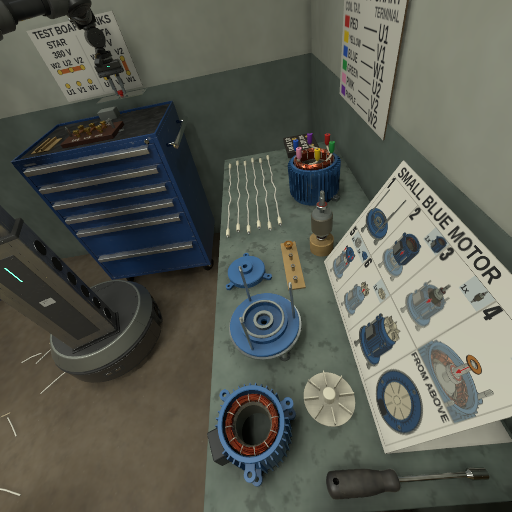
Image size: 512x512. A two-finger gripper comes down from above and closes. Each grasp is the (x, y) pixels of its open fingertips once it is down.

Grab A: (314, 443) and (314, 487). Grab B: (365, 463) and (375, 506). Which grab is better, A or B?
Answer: B

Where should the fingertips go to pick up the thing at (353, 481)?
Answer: [[385, 458], [389, 506]]

